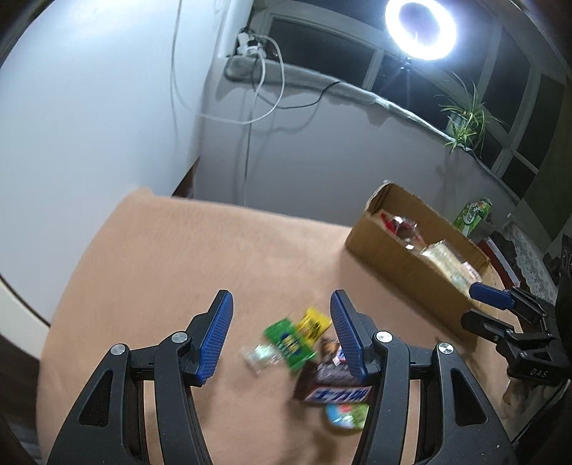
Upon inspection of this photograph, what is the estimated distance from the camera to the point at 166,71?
0.816ft

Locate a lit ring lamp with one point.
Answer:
(421, 28)

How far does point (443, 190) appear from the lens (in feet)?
2.29

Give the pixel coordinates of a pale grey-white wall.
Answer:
(89,107)

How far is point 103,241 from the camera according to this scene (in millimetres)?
195

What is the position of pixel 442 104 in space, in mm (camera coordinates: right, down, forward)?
(591, -491, 531)

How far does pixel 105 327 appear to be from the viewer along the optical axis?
137 mm

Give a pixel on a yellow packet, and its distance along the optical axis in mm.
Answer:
(314,324), 190 mm

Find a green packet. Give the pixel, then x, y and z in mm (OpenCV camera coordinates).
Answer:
(289, 343), at (7, 90, 173)

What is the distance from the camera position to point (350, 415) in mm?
123

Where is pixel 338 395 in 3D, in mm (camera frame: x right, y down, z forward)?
(44, 122, 135)

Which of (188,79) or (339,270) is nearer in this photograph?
(339,270)

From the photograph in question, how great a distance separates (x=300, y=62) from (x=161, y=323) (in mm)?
755

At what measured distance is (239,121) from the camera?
565mm

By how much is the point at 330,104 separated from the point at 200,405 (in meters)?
0.67

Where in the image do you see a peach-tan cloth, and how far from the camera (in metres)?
(186, 257), 0.216 metres

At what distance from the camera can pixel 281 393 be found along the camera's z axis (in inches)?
5.75

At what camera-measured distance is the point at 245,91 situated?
50.0 cm

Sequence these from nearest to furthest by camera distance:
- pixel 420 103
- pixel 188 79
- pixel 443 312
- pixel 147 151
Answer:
pixel 443 312
pixel 147 151
pixel 188 79
pixel 420 103

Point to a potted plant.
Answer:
[464, 121]

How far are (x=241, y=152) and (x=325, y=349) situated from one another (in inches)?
23.95

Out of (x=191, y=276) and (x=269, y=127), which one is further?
(x=269, y=127)

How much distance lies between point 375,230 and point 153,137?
37.2 centimetres
